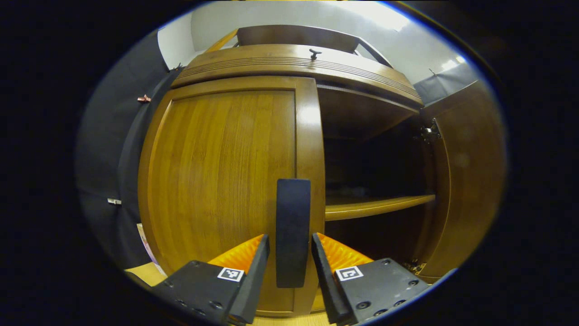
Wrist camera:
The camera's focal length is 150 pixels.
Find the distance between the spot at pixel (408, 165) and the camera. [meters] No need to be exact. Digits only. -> 0.28
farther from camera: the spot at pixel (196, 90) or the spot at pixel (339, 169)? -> spot at pixel (339, 169)
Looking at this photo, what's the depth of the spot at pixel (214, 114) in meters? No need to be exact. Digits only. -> 0.17
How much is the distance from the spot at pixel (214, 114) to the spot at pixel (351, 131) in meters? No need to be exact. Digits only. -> 0.42
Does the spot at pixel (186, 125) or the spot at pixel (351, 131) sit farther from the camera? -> spot at pixel (351, 131)
